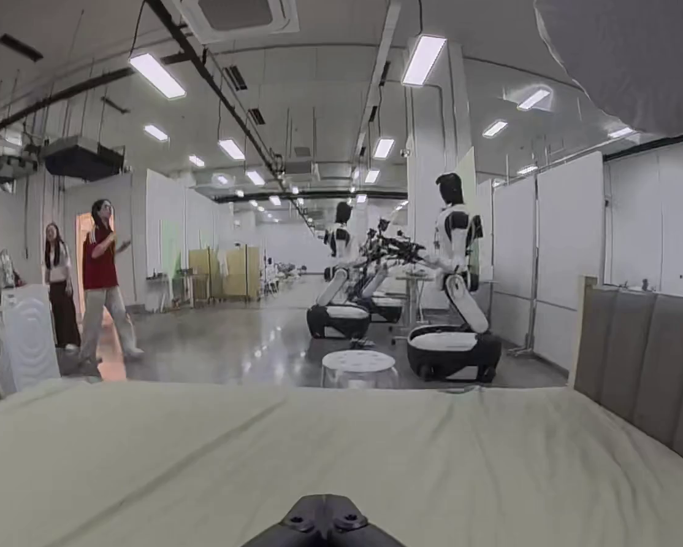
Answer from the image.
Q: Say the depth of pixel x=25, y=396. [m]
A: 0.83
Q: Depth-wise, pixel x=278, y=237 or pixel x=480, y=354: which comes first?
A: pixel x=480, y=354
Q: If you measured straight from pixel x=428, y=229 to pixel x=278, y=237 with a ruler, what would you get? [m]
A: 3.65
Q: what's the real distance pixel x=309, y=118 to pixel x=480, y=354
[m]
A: 7.90
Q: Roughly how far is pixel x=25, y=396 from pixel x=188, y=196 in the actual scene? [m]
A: 7.89
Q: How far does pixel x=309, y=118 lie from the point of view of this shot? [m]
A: 8.53
